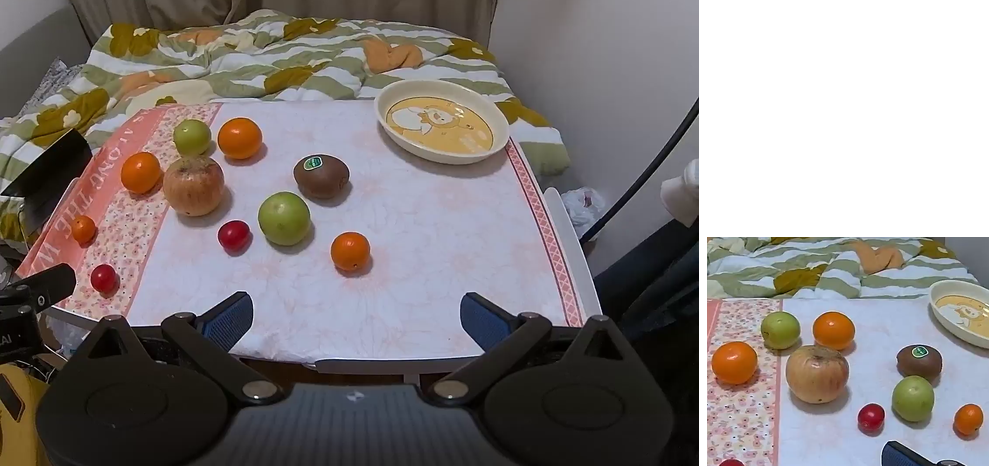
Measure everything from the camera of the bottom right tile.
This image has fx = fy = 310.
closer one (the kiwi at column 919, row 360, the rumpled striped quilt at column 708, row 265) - the kiwi
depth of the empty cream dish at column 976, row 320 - 550 mm
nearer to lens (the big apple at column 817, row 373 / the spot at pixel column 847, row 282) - the big apple at column 817, row 373
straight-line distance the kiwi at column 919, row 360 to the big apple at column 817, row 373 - 144 mm
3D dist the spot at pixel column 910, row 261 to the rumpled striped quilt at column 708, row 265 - 755 mm
